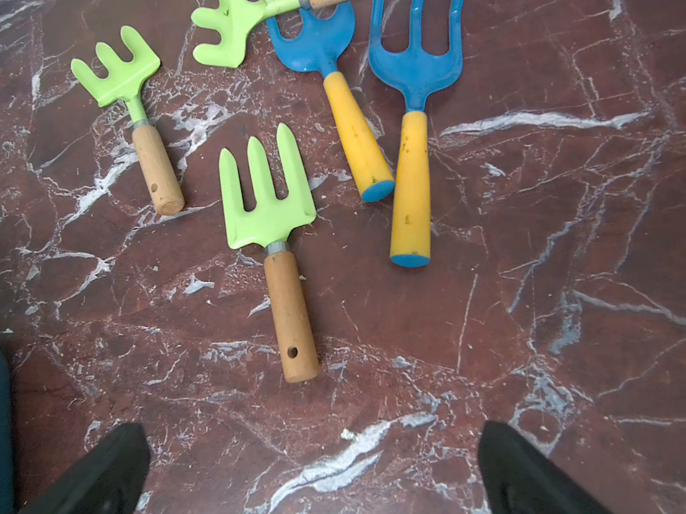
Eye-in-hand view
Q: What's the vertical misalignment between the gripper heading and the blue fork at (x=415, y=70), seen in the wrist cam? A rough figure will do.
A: Roughly 7 cm up.
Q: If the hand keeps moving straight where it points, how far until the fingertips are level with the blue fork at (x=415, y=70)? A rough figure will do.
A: About 23 cm along the axis.
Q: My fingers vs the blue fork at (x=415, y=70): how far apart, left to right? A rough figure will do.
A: 8 cm right, approximately.
